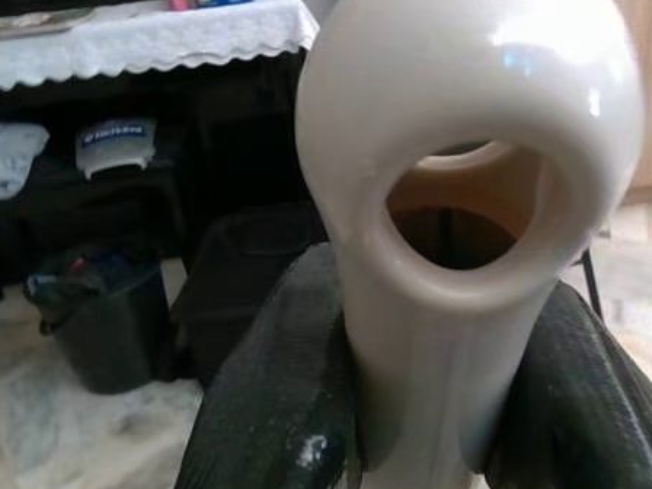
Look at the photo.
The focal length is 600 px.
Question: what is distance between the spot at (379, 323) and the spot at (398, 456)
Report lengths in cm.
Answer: 2.4 centimetres

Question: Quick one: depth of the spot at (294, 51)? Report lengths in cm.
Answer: 128.0 centimetres

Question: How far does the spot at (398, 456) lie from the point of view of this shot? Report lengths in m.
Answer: 0.076 metres

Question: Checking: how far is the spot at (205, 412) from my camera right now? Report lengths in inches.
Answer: 2.8 inches

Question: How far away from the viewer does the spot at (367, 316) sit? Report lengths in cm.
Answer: 6.1 centimetres

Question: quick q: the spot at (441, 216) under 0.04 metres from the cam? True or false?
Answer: False

